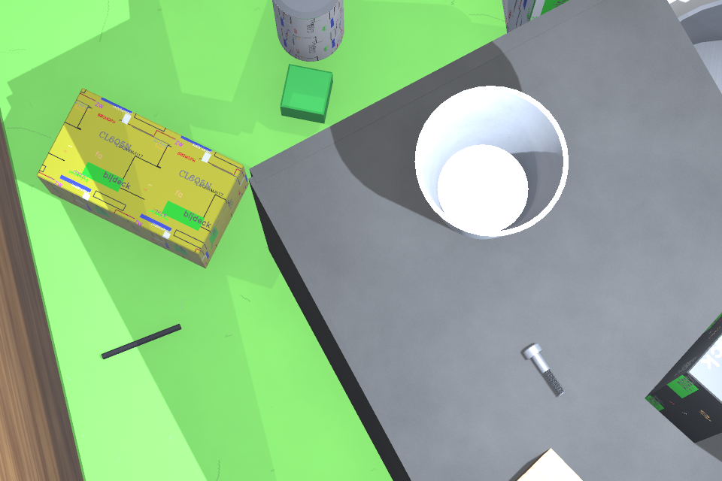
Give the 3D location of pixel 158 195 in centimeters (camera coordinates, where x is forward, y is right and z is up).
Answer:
(152.2, -15.1, 3.3)

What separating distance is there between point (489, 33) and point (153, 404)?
1.294 feet

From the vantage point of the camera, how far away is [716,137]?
130.7cm

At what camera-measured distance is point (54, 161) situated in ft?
5.009

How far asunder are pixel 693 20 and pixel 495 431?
0.321m

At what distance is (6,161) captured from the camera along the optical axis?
5.797 ft

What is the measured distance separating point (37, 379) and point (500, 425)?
0.486 m

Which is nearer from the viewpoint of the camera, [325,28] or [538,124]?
[538,124]

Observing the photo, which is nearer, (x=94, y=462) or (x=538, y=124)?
(x=538, y=124)

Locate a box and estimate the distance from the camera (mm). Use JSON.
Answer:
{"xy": [144, 177], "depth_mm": 1525}

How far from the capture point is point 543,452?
1.270 meters

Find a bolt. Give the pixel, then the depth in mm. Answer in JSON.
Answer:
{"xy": [543, 366], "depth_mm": 1274}

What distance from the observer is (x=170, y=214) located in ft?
4.987

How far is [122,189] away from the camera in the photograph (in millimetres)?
1523

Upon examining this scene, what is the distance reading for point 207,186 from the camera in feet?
4.999

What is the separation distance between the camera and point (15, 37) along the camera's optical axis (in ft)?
5.314

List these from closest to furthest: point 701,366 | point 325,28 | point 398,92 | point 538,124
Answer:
point 701,366 → point 538,124 → point 398,92 → point 325,28

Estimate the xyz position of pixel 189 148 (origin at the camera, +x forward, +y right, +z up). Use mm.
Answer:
(1528, -128, 69)

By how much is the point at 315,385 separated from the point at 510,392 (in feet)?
1.056
